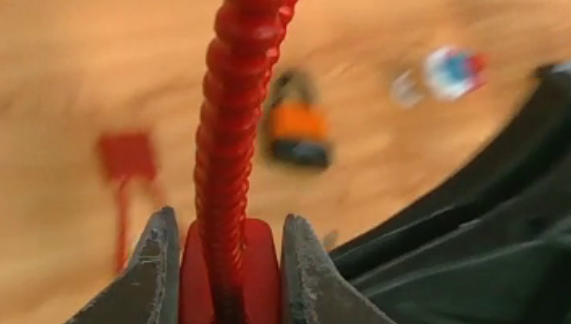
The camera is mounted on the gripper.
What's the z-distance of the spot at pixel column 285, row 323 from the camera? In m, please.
0.105 meters
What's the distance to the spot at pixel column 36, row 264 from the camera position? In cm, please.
39.3 centimeters
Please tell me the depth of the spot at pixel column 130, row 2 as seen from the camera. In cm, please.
47.0 centimeters
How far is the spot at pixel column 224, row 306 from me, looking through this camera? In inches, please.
4.0 inches
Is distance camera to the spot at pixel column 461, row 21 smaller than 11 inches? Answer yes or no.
no
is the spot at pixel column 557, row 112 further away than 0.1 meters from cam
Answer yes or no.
yes
